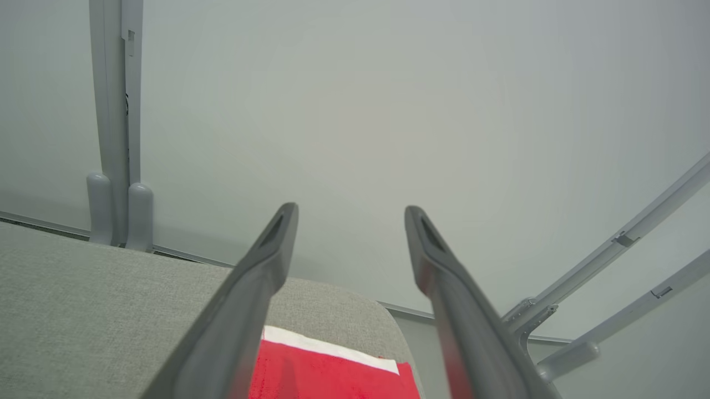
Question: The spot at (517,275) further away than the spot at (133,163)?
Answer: Yep

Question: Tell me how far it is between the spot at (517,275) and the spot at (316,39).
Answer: 0.707 m

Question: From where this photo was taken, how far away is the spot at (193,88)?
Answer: 0.412 m

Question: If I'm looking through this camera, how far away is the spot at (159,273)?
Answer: 0.270 m

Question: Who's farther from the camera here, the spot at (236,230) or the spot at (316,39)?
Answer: The spot at (236,230)

